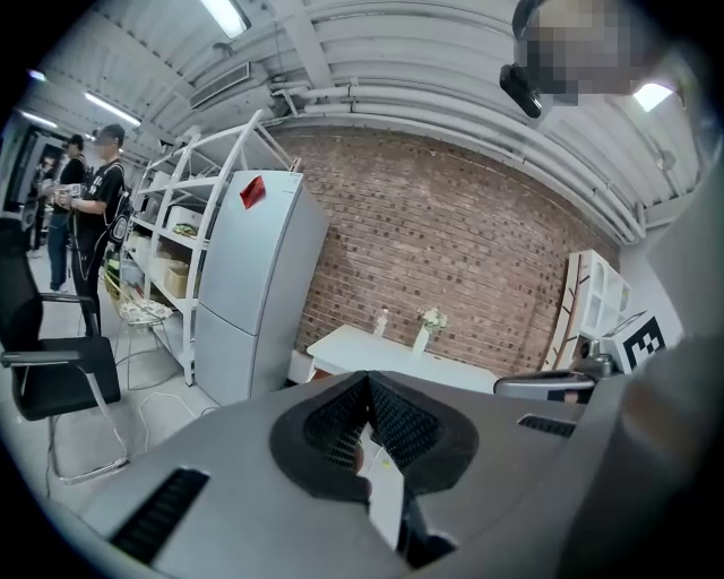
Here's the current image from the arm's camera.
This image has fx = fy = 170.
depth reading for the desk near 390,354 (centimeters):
98.4
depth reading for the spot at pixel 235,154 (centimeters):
73.7
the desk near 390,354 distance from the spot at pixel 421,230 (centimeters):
91.5
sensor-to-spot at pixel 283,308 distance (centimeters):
99.3
